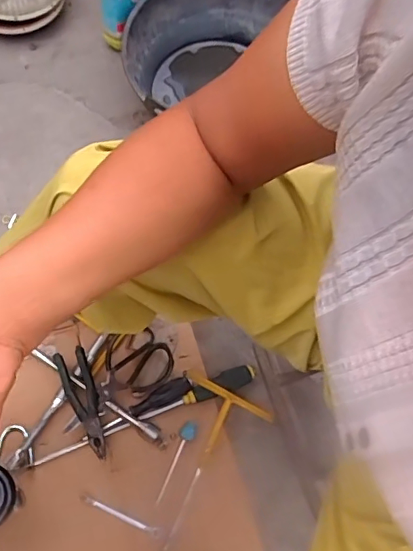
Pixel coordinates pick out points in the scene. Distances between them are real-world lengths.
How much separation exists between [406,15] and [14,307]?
24.4 cm

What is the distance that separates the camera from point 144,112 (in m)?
1.034

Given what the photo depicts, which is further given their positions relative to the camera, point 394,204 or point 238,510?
point 238,510

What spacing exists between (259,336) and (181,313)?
3.51 inches

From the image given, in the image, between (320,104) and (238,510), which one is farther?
(238,510)

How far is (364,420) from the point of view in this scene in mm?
310

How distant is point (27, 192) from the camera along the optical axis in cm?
94.3

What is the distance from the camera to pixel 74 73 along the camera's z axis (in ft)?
3.405

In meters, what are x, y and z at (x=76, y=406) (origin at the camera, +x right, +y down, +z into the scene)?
(-0.217, 0.217, 0.776)

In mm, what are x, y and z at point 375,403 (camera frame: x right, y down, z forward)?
(94, 76, 299)

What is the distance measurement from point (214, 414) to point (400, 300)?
590 millimetres

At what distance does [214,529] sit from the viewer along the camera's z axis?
0.768 m

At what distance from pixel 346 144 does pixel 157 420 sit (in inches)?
25.27

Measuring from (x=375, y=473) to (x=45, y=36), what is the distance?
107.0 centimetres

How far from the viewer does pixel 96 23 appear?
1096mm

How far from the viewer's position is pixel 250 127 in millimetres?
350

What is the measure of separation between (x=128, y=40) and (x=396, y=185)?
0.843m

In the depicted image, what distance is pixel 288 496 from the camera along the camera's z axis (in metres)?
0.804

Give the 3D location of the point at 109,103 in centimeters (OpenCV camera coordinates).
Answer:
(-20.5, -34.0, 102.3)

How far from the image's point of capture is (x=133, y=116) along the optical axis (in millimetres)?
1026
